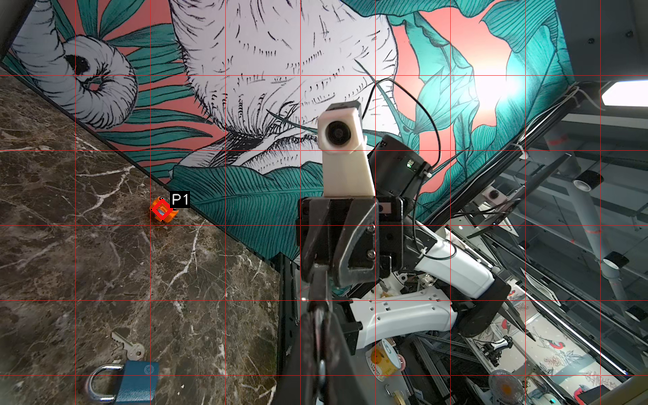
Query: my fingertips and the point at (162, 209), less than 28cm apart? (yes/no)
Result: no
